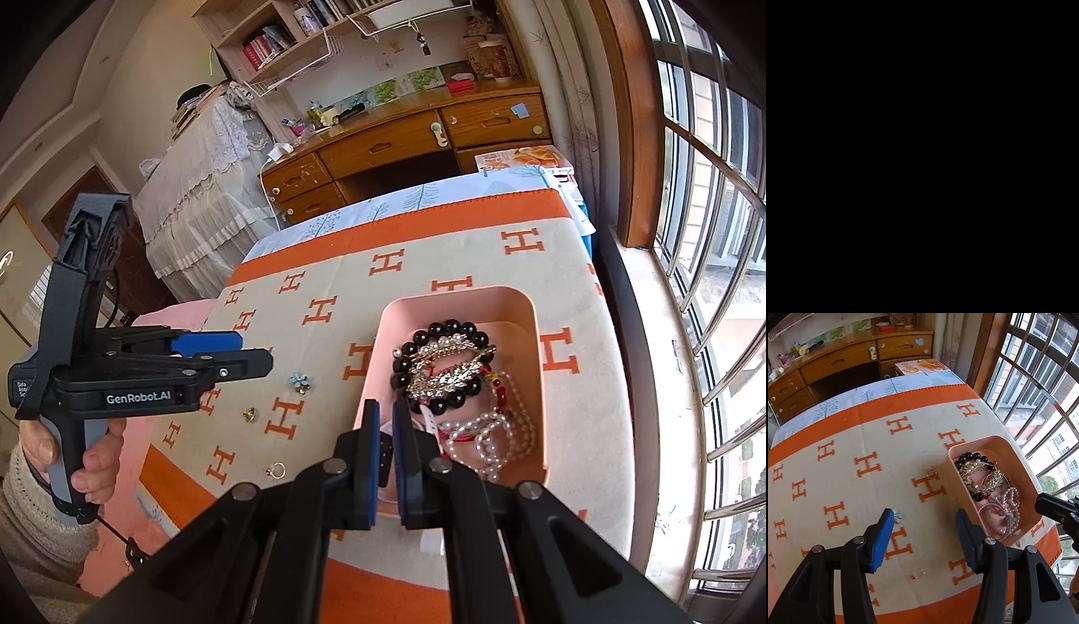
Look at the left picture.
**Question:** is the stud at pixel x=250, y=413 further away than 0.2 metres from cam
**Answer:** yes

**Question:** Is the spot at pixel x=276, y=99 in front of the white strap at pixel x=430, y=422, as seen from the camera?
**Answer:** no

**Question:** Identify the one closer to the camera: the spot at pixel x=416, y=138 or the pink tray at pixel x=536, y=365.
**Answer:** The pink tray at pixel x=536, y=365 is closest.

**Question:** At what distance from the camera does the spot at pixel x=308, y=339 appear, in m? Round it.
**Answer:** I'd estimate 0.35 metres.

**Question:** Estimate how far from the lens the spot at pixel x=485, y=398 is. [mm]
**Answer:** Around 212 millimetres.

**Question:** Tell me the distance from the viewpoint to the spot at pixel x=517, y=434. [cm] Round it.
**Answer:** I'd estimate 18 centimetres.

